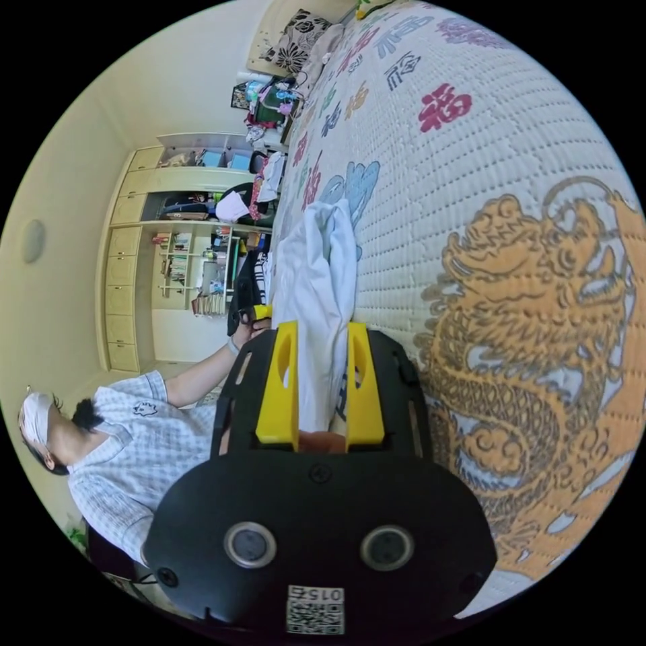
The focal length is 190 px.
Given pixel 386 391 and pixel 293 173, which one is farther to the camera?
pixel 293 173

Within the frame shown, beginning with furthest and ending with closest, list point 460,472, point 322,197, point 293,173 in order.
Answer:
point 293,173 → point 322,197 → point 460,472

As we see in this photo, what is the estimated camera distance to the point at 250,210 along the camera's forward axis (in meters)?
1.55

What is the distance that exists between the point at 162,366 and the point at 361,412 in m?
3.60

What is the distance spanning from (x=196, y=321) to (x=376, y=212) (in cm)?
335.6

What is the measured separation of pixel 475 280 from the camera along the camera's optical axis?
0.07 metres

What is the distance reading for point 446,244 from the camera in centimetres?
8.3

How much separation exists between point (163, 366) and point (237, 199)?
2.76 meters

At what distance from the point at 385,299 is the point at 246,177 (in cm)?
308.5

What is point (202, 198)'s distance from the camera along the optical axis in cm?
210.3

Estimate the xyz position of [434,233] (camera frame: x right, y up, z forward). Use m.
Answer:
(0.066, 0.055, 0.090)

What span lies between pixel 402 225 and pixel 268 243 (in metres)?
2.68

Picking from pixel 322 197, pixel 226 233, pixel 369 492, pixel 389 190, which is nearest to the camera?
pixel 369 492

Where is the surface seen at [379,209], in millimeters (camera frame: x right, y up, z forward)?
(50, 98, 135)

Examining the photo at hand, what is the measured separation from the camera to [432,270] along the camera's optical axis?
0.09 m

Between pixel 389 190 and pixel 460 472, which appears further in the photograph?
pixel 389 190

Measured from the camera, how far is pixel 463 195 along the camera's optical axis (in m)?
0.07

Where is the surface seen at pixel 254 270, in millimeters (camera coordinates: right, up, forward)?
(-318, 283, 871)

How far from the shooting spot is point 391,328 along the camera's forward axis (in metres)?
0.12

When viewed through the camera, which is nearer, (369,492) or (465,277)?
(369,492)

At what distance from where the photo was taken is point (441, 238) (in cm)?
8.5

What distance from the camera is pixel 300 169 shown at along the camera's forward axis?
1.478 feet
